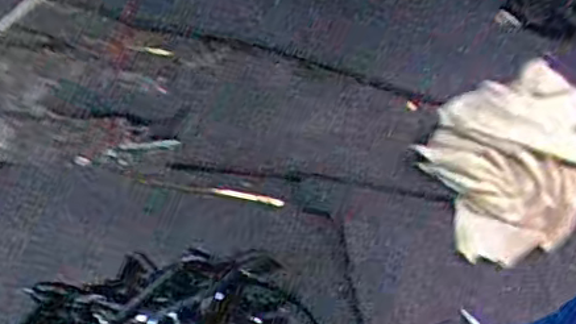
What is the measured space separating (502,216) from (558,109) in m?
0.18

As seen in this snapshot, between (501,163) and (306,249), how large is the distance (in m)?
0.30

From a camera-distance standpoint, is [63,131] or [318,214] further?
[63,131]

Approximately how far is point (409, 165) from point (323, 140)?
6.29 inches

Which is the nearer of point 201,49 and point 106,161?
point 106,161

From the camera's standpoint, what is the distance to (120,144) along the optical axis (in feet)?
3.71

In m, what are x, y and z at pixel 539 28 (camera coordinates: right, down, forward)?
(0.391, -0.208, 1.171)

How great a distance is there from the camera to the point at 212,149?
1194mm

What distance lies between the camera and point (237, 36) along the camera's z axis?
120.2 centimetres

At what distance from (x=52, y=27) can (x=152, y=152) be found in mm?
370

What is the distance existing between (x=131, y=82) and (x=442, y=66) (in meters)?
0.54

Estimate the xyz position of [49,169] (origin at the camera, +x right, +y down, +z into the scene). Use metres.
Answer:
(-0.359, 0.011, 1.081)

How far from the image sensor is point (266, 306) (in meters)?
0.85

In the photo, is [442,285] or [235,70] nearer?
[442,285]

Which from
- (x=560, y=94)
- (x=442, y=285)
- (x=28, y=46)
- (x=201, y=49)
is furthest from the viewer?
(x=28, y=46)

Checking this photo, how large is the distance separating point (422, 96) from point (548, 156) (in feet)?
0.76

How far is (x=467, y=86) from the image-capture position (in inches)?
47.45

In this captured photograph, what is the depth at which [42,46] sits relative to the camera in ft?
4.40

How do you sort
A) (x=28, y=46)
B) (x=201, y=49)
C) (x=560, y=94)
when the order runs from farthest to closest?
1. (x=28, y=46)
2. (x=201, y=49)
3. (x=560, y=94)

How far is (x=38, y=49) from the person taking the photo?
134.9 centimetres

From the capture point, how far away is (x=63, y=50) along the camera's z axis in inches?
53.13

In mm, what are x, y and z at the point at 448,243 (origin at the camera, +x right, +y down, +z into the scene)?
(214, 109, 988)

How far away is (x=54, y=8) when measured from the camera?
1.29 metres
